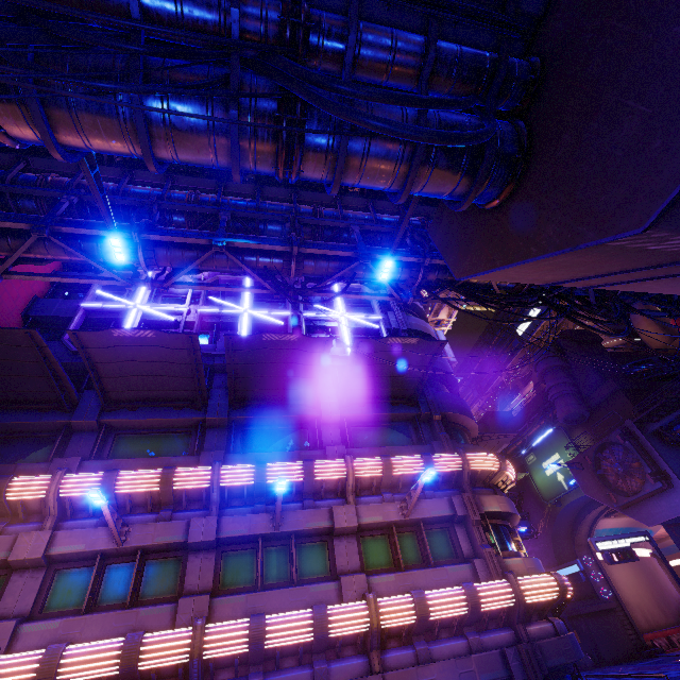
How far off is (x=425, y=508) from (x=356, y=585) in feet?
13.0

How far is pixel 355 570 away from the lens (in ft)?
39.6

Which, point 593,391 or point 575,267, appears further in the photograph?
point 593,391

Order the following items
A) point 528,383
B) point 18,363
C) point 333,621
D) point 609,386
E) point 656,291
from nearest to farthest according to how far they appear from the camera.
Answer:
1. point 333,621
2. point 656,291
3. point 18,363
4. point 609,386
5. point 528,383

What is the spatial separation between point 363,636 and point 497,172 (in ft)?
44.4

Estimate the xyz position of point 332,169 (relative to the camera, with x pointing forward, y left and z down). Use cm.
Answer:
(685, 16, -343)

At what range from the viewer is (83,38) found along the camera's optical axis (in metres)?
4.82

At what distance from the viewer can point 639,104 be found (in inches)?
199

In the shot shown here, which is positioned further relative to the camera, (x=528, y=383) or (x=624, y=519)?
(x=528, y=383)

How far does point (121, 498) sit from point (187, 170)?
41.9ft

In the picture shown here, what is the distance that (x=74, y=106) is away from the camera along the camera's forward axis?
218 inches

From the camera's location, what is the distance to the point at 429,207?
16.3m

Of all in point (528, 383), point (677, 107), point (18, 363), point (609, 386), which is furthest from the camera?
point (528, 383)

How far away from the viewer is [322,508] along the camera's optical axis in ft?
42.4

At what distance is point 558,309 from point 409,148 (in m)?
11.0

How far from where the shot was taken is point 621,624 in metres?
33.1

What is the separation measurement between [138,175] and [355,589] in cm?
1721

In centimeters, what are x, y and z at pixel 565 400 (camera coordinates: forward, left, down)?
(3288, -2183, 580)

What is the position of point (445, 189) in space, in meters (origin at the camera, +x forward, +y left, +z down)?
(7.55, -2.35, -3.34)

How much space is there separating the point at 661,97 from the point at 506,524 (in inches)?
614

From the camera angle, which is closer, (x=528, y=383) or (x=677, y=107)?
(x=677, y=107)

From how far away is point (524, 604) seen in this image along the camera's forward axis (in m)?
11.5

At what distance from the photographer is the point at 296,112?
609cm
